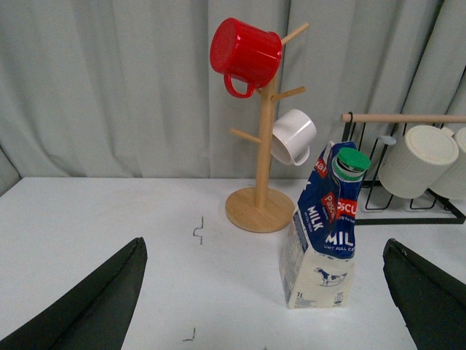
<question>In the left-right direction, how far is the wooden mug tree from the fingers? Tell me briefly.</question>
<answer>1.6 inches to the right, approximately.</answer>
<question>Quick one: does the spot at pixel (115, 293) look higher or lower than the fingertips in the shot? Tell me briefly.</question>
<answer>In the shot, the spot at pixel (115, 293) appears lower than the fingertips.</answer>
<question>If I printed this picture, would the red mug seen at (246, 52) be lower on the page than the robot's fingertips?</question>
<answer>No.</answer>
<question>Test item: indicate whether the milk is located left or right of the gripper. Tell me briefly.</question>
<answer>Right!</answer>
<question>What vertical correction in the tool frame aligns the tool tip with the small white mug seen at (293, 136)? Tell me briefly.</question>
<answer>Go 4.0 inches down.</answer>
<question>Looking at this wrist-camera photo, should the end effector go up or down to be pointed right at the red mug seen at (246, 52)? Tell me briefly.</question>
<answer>The gripper should go up.</answer>
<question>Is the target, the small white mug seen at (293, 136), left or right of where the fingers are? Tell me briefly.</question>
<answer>Right!</answer>
